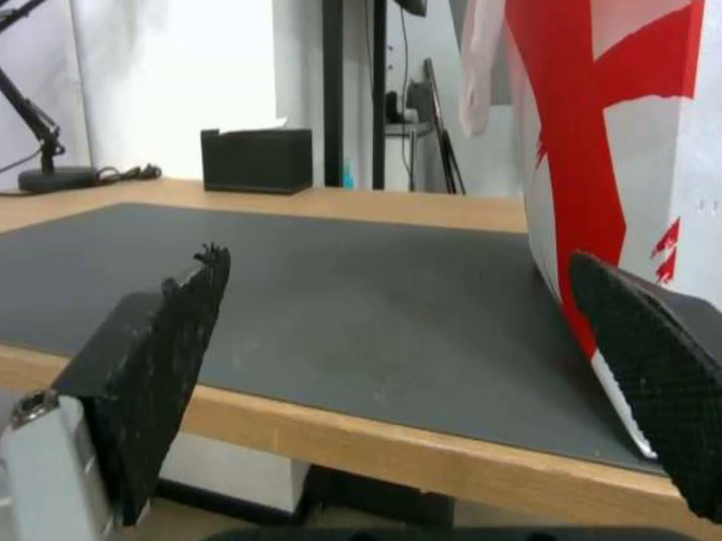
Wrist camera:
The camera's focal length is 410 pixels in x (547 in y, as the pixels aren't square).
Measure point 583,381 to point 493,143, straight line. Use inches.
Somewhere around 111.9 in.
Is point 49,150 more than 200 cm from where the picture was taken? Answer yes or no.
no
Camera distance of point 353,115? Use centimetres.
Point 353,115 sits about 131.9 cm away.
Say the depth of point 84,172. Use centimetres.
Approximately 89.4 cm.
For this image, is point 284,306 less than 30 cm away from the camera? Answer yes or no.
no
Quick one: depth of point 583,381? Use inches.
11.2 in.
